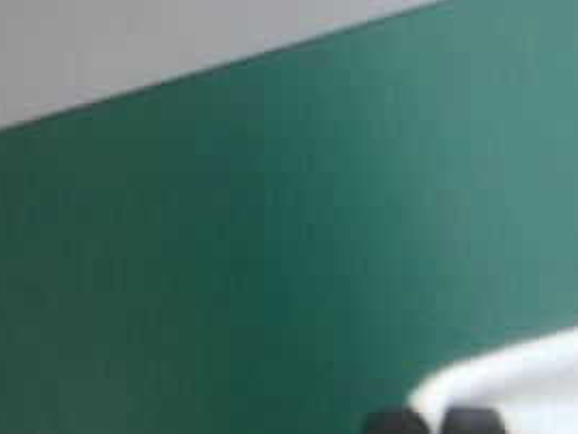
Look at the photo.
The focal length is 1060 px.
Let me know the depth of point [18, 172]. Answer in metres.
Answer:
0.646 metres
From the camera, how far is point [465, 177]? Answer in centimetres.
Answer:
56.0 centimetres
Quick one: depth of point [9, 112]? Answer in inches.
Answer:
26.6 inches
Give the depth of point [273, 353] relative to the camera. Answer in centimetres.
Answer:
53.6 centimetres
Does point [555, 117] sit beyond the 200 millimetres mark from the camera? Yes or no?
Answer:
Yes
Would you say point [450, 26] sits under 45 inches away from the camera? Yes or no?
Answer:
Yes
